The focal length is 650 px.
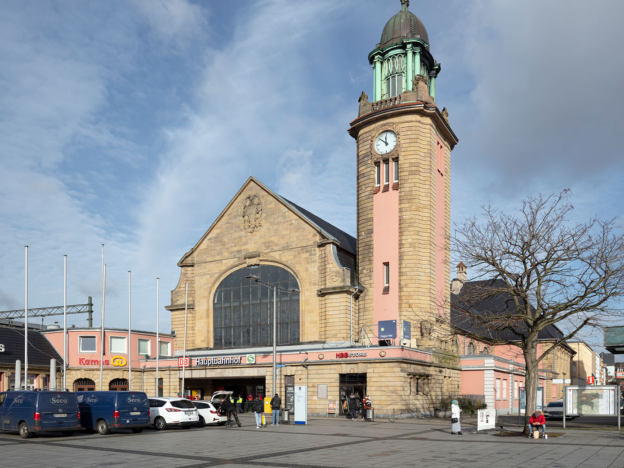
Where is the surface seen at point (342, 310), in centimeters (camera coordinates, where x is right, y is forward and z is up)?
(224, 4740, -561)

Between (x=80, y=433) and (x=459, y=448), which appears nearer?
(x=459, y=448)

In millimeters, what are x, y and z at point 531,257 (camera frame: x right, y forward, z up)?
(10093, 29488, -1094)

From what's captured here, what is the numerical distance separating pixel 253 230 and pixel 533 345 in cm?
2889

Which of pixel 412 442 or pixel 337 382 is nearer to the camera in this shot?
pixel 412 442

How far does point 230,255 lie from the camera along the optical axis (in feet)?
178

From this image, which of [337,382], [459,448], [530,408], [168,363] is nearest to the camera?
[459,448]

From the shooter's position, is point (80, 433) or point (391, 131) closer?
point (80, 433)

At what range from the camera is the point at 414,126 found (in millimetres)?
48880

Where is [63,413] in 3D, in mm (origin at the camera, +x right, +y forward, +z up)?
(-10443, 27362, -7533)

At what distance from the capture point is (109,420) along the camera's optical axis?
2868 cm

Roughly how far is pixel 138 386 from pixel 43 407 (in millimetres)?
28474

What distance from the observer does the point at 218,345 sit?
5389 centimetres

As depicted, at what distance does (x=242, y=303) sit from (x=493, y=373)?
848 inches

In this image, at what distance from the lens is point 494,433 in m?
29.7

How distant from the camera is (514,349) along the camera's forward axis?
71.6 metres

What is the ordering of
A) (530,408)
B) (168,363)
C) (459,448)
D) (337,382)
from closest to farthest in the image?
(459,448) → (530,408) → (337,382) → (168,363)

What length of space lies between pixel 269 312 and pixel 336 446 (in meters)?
28.7

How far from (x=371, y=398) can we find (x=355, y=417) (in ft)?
5.10

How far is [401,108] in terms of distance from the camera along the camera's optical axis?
4899 cm

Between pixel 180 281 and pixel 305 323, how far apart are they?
13612mm

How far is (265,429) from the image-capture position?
106ft

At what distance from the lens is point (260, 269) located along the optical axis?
5247 centimetres
